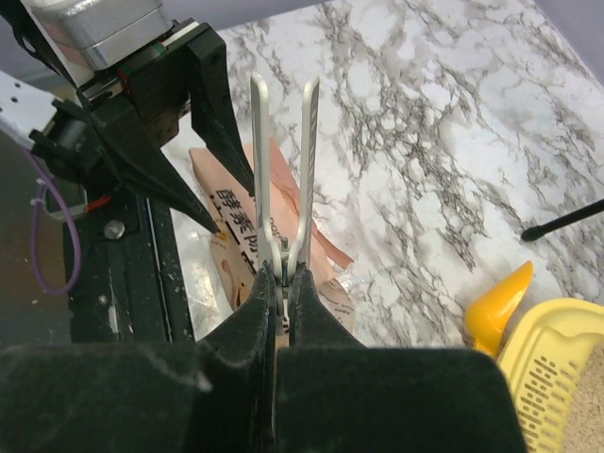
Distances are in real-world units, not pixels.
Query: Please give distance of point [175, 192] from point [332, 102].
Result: approx. 42.1 centimetres
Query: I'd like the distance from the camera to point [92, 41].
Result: approx. 14.7 centimetres
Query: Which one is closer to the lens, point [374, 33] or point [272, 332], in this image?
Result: point [272, 332]
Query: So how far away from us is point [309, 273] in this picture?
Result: approx. 14.2 centimetres
